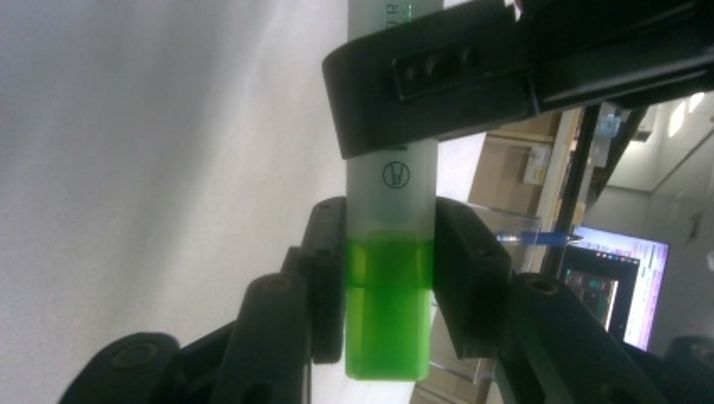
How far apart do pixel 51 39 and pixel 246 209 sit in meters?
0.08

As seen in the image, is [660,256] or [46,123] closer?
[46,123]

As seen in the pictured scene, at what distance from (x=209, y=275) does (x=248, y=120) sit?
63 millimetres

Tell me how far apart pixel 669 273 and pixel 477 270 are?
4.51 metres

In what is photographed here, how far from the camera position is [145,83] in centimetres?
10.7

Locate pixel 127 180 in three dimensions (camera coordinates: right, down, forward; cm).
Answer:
(-6.8, -0.6, 10.9)

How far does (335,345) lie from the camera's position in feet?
0.24

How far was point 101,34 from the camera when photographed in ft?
0.31

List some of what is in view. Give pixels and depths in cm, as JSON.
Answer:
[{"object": "green cap", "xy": [388, 253], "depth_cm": 7.9}, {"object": "blue pen", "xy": [539, 238], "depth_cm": 29.9}, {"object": "lit computer screen", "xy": [615, 281], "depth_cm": 194.3}]

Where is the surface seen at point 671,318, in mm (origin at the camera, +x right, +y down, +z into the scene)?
(2892, 1076, 3342)

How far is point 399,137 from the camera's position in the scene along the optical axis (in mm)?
65

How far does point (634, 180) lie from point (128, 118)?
4686 millimetres

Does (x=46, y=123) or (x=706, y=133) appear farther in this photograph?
(x=706, y=133)

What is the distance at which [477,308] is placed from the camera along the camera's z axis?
0.07 metres

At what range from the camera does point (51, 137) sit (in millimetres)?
91

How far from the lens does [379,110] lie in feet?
0.21

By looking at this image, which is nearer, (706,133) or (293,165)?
(293,165)

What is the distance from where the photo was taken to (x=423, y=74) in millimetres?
58
